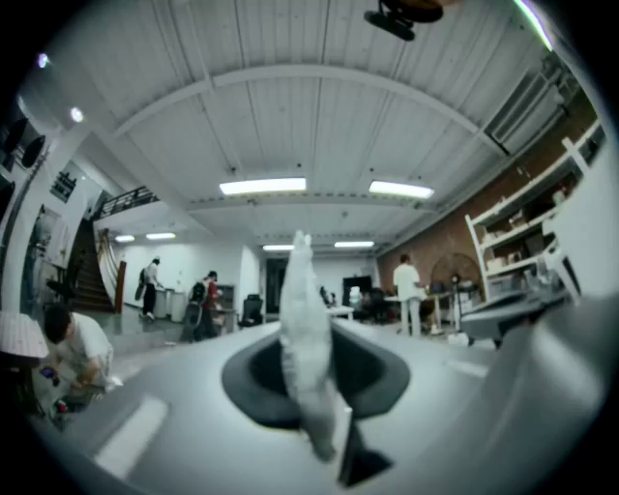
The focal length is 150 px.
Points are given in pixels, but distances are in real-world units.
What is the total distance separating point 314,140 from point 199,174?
6.855ft

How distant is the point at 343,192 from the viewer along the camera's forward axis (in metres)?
2.820

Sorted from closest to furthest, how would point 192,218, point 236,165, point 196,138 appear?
point 196,138, point 236,165, point 192,218

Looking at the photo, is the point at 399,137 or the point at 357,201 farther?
the point at 357,201

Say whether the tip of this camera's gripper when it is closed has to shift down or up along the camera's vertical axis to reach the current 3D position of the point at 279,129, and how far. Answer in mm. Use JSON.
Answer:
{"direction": "up", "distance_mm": 1600}

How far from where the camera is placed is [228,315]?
8.612 ft

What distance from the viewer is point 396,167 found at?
212.3 cm

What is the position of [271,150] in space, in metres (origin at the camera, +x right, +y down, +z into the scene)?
(-0.598, -1.444, 1.876)

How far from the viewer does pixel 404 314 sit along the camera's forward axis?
216.5 centimetres

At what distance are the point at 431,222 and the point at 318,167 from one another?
3094 millimetres

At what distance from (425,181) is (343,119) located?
2059 millimetres

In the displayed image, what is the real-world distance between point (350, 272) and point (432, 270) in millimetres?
2445

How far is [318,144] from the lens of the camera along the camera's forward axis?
1.821 m

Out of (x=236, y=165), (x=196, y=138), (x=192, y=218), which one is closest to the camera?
(x=196, y=138)

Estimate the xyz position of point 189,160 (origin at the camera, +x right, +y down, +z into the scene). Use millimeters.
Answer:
(-2006, -1441, 1743)

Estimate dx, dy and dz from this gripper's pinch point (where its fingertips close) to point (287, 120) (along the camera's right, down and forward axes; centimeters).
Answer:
(-30.6, -163.8, 134.2)

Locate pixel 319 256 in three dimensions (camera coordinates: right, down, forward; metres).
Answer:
(0.258, 0.292, 4.742)

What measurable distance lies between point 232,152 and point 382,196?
2974 millimetres

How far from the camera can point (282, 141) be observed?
68.88 inches

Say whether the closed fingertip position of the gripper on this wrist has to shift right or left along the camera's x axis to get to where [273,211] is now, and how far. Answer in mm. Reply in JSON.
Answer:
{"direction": "left", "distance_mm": 868}

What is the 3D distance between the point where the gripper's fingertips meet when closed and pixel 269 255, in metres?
4.963

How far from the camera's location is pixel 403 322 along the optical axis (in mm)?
2148

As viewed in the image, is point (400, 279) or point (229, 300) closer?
point (400, 279)

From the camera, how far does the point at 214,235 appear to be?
3028 millimetres

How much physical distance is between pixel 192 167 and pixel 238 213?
139.7 centimetres

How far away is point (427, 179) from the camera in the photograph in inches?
88.46
